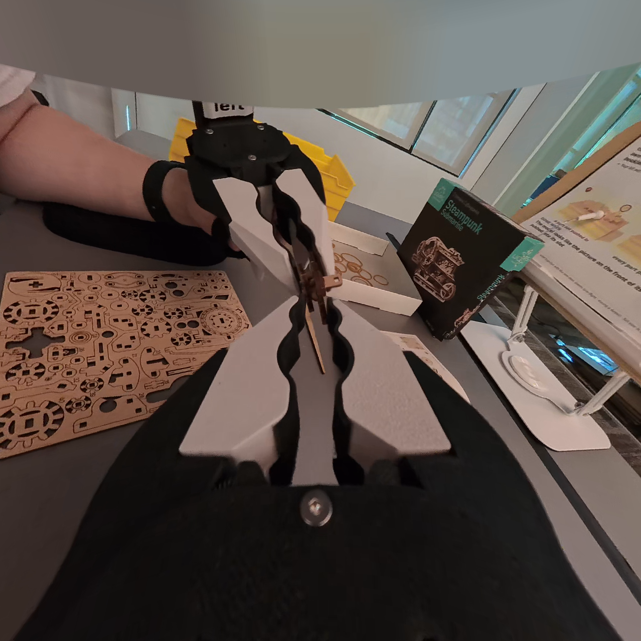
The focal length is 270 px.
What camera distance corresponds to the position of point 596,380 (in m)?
2.124

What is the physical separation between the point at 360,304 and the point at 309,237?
233 millimetres

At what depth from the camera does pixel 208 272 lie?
0.319 meters

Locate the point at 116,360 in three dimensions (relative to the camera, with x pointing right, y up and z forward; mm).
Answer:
(-157, -31, 207)

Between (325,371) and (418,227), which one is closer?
(325,371)

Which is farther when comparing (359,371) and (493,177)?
(493,177)

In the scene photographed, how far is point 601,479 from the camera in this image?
0.320m

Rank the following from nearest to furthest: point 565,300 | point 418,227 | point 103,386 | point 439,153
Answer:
1. point 103,386
2. point 565,300
3. point 418,227
4. point 439,153

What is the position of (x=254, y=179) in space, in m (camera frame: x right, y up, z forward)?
(-0.050, 0.107, 0.205)

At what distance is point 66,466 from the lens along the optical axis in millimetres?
156

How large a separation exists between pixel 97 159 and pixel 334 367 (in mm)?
316

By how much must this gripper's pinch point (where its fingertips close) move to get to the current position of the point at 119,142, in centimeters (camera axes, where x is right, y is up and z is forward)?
(-35.6, 30.4, 32.6)

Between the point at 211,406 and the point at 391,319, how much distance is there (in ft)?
1.152

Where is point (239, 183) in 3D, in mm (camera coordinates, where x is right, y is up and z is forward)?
(-56, 95, 186)

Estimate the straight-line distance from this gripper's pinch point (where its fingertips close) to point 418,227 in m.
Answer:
0.381

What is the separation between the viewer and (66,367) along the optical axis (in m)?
0.191

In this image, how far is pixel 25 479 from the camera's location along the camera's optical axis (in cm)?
14.6

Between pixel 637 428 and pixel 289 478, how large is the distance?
2.886 m

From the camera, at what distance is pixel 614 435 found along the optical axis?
1.783m

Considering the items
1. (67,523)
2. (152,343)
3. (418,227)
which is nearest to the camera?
(67,523)

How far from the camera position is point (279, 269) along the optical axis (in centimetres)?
16.1

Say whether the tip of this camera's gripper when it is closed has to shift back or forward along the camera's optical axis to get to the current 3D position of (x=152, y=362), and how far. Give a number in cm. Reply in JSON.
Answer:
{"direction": "forward", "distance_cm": 6.4}

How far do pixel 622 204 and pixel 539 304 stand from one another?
12.504 feet

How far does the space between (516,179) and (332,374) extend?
3.635m

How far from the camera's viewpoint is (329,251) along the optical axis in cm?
17.7

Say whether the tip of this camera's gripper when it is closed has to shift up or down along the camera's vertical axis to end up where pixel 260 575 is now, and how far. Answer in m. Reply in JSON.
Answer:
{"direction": "down", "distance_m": 0.053}

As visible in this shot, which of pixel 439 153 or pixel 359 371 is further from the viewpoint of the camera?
pixel 439 153
